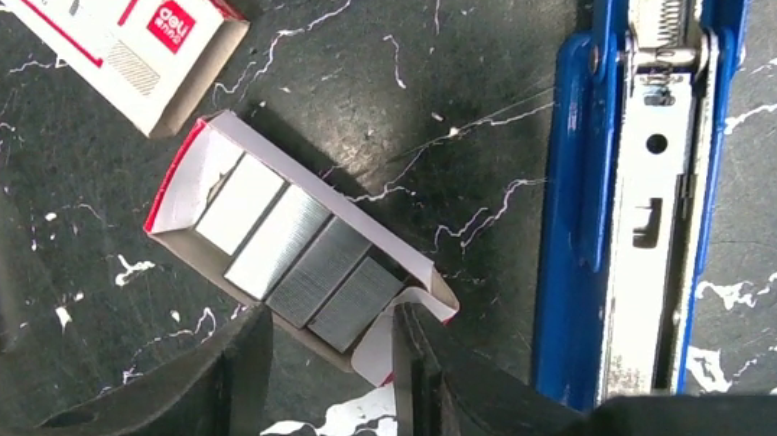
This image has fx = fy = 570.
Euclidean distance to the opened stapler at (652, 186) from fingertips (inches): 3
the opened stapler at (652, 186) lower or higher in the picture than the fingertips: higher
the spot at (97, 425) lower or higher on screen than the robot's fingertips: lower
